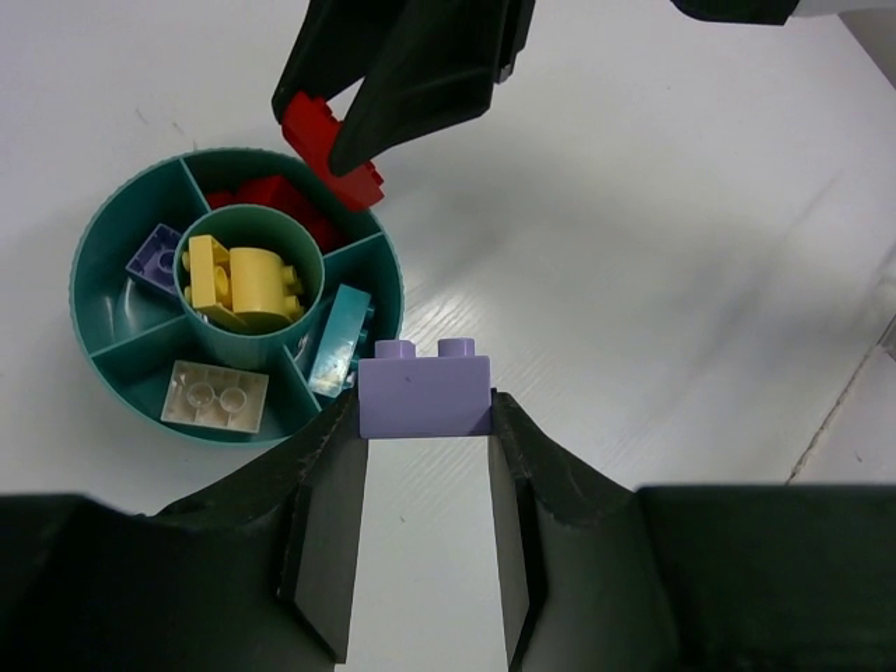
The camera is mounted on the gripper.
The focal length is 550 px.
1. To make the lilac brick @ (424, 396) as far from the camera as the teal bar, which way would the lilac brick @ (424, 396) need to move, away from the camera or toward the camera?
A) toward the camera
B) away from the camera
B)
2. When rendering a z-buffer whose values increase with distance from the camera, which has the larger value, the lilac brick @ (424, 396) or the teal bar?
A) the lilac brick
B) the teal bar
B)
